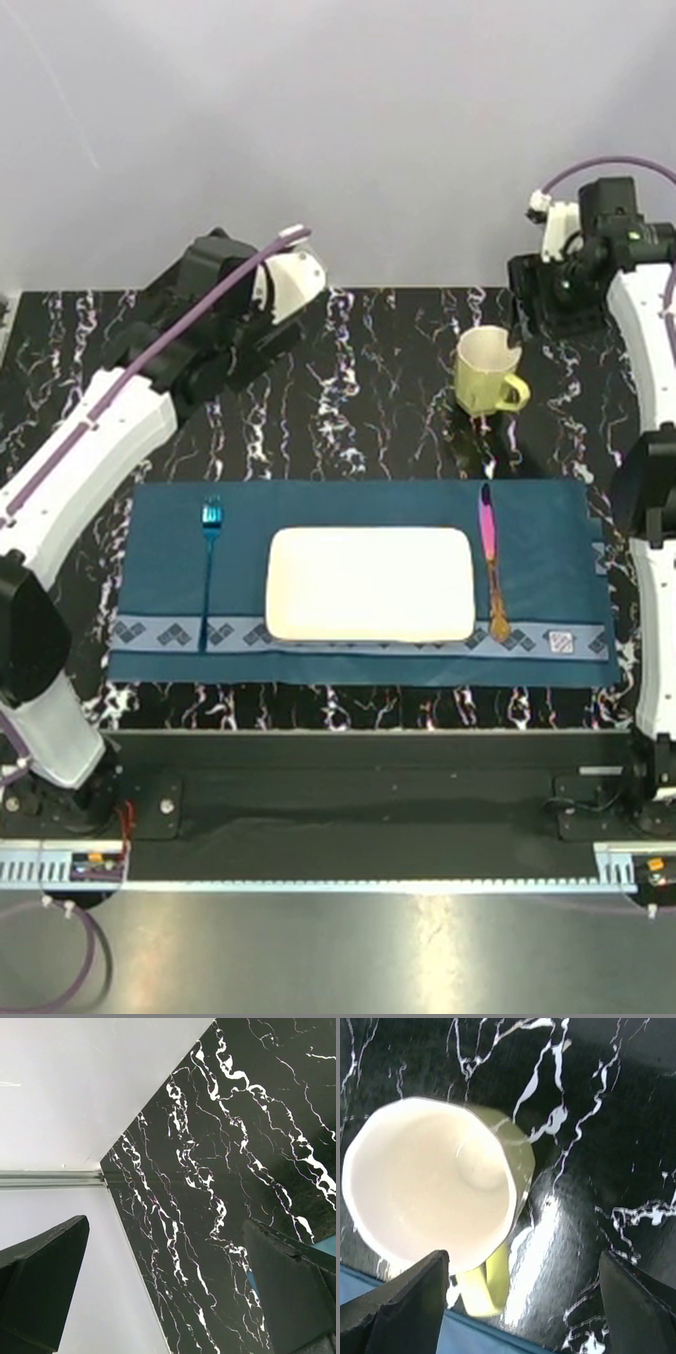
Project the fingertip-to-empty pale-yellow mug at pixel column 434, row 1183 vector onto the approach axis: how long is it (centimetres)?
8.5

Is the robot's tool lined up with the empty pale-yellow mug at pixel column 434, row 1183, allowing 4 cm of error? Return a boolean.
False

